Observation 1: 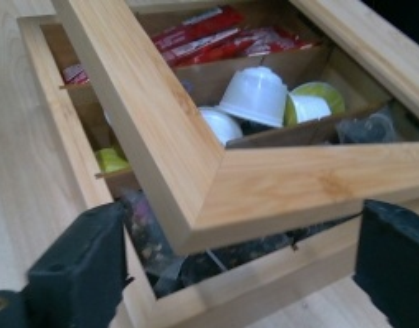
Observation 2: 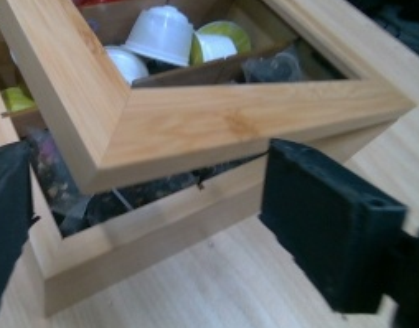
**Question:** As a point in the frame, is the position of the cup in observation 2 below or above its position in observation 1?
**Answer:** above

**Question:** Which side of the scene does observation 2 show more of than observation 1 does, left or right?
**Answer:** right

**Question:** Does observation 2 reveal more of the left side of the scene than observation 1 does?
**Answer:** no

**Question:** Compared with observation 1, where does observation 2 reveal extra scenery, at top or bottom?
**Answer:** bottom

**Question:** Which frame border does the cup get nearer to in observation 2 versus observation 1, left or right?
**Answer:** left

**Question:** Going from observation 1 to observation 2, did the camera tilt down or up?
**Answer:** down

